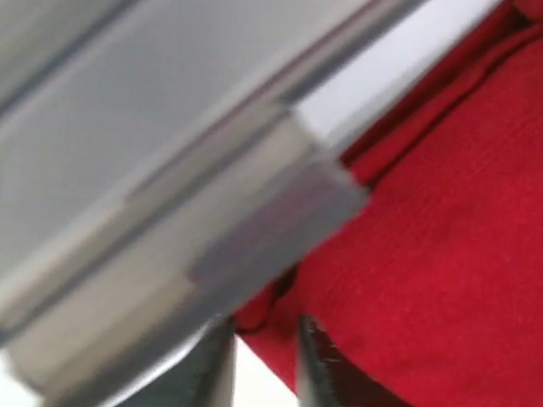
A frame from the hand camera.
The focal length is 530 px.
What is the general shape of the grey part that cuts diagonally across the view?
Long and boxy, with straight edges
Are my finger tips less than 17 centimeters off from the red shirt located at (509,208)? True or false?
true
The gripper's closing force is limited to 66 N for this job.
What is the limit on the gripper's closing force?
The closing force is limited to 66 N.
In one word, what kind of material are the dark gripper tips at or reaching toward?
Fabric
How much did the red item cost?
I can't tell its price from the photo.
